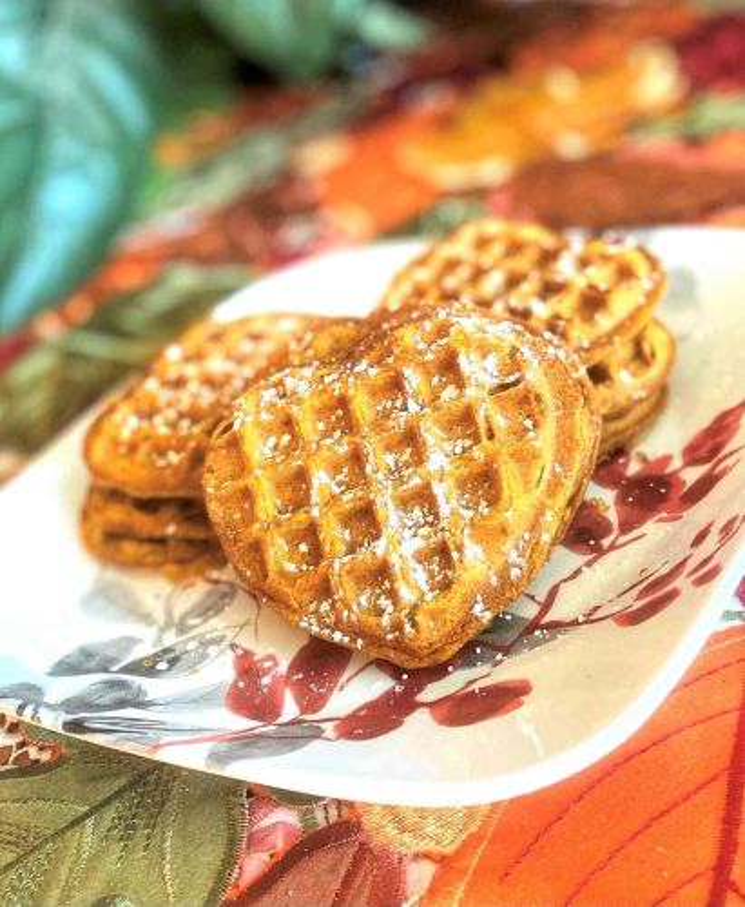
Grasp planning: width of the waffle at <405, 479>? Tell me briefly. About 3.9 inches, judging by the image.
